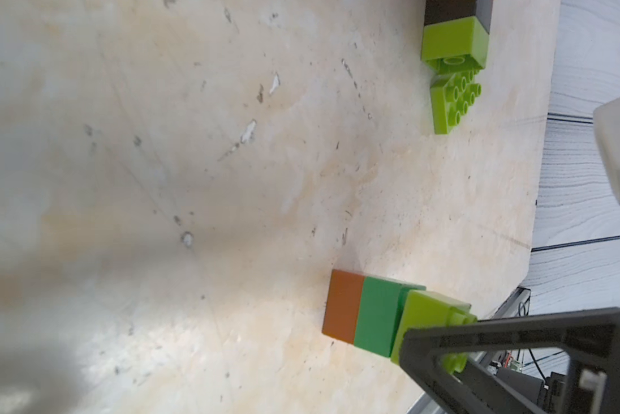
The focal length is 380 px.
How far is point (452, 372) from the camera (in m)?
0.155
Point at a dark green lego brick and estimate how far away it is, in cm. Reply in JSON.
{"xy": [382, 291], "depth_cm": 17.3}
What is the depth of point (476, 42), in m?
0.223
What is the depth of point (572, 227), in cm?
63.0
